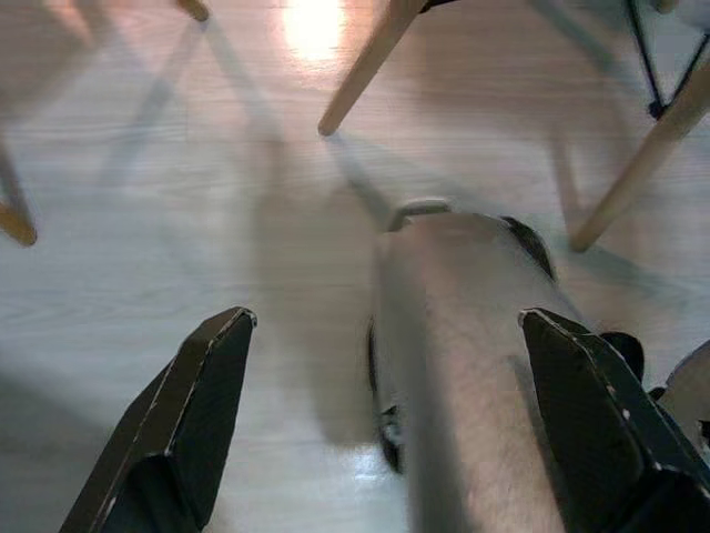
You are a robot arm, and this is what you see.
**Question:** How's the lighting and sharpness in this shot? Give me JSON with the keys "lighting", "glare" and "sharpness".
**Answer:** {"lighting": "uneven, with soft shadows across the scene", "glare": "a bright reflection near the top", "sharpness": "somewhat soft and grainy"}

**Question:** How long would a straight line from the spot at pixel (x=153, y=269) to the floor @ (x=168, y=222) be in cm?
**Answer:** 6

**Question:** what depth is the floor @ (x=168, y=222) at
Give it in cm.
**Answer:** 56

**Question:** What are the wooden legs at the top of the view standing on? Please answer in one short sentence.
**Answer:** The wooden legs are standing on a pale, wood-look floor.

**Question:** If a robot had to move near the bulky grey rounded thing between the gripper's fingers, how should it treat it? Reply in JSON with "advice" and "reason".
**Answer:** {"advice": "approach slowly and don't close hard on it until it's clear what it is", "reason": "it looks bulky, and its material and weight can't be judged from this view"}

